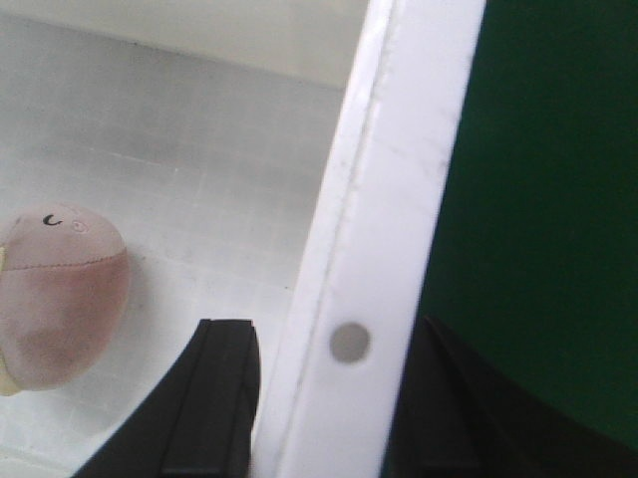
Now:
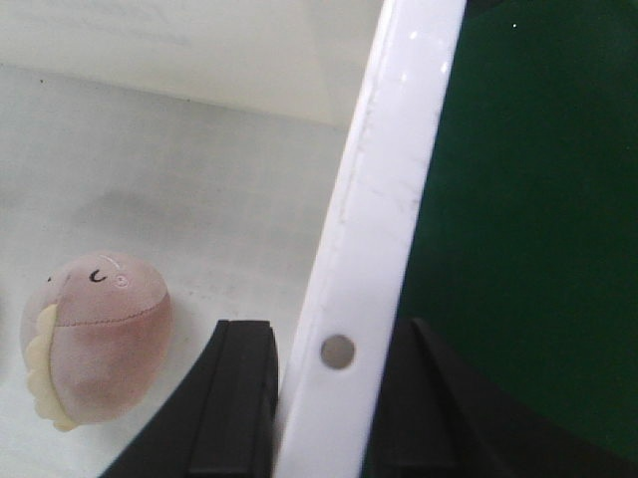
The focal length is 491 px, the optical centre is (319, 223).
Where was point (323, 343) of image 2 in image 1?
[333, 332]
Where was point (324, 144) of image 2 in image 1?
[282, 99]
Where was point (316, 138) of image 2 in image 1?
[273, 93]
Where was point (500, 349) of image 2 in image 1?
[459, 311]
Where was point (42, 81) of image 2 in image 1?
out of view
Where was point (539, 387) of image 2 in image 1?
[495, 348]
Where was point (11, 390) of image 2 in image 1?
out of view
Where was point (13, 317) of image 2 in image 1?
out of view
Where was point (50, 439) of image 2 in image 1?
out of view
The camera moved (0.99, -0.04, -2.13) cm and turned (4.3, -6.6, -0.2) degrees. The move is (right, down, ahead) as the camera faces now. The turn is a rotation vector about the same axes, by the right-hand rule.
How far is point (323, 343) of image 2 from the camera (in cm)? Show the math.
Same point in image 1: (333, 332)
Lens distortion: small
Corrected for the turn = (333, 332) rotated by (-4.3, 6.6, 0.2) degrees = (390, 373)
Parallax in x = 390 - 323 = 67 px
Pixels from centre = 390 - 319 = 71 px
Depth = (focal length · move right - pixels from centre · move ahead) / parallax = (491 · 0.99 - 71 · (-2.13)) / 67 = (486.09 - (-151.23)) / 67 = 637.32 / 67 = 9.5 cm
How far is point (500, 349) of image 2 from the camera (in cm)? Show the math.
Same point in image 1: (459, 311)
Lens distortion: small
Corrected for the turn = (459, 311) rotated by (-4.3, 6.6, 0.2) degrees = (525, 355)
Parallax in x = 525 - 500 = 25 px
Pixels from centre = 525 - 319 = 206 px
Depth = (focal length · move right - pixels from centre · move ahead) / parallax = (491 · 0.99 - 206 · (-2.13)) / 25 = (486.09 - (-438.78)) / 25 = 924.87 / 25 = 37.0 cm
